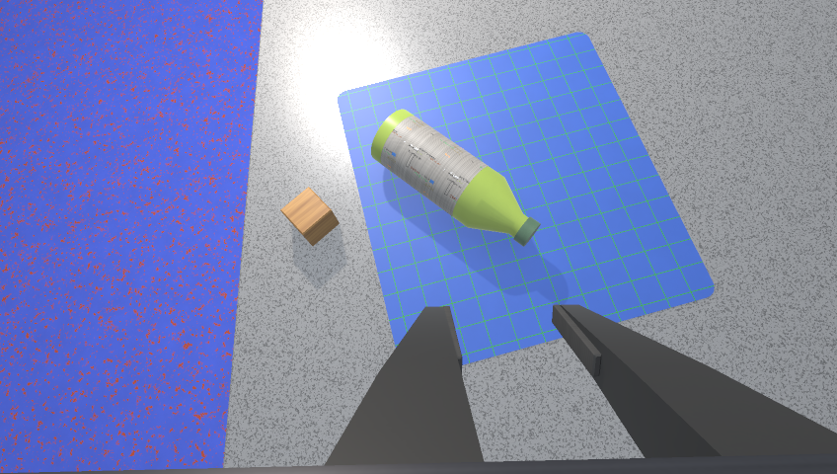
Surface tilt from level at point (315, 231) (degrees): 89
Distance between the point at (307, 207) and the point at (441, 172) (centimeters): 15.3
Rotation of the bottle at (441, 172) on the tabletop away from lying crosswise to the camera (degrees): 40
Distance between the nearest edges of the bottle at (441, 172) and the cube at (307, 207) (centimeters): 7.8
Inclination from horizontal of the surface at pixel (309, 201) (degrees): 0
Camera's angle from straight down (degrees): 20
